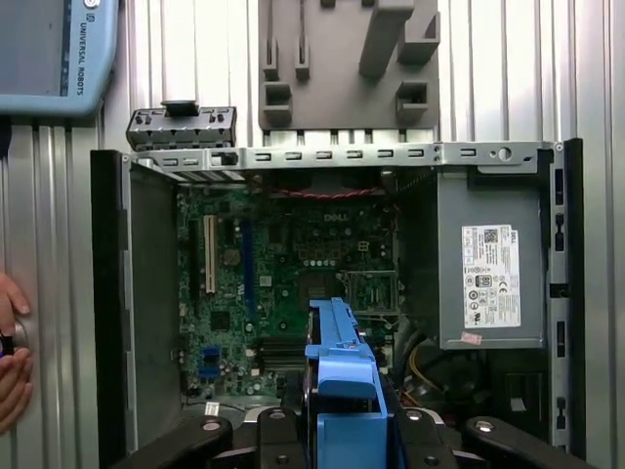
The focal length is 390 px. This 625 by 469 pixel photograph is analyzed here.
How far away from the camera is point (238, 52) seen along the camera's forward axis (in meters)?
0.45

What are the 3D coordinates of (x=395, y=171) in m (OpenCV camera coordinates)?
(0.065, -0.053, 0.301)

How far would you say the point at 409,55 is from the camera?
16.75 inches

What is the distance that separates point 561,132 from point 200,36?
0.44 m

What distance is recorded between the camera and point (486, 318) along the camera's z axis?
29.1 cm

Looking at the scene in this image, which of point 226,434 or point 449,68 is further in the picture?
point 449,68

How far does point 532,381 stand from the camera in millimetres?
292

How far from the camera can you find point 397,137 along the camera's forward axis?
449mm

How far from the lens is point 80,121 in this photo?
0.46 meters

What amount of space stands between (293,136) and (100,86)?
0.22 meters

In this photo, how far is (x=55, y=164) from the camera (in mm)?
457

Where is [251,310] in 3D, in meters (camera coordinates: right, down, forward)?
(-0.069, 0.079, 0.433)

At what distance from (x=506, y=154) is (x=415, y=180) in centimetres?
8.9

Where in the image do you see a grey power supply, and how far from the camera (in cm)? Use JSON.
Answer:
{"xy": [488, 265], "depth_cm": 29.1}

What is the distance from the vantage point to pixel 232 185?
433 millimetres

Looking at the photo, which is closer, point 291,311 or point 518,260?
point 518,260

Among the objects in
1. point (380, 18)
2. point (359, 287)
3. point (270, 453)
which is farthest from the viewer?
point (359, 287)
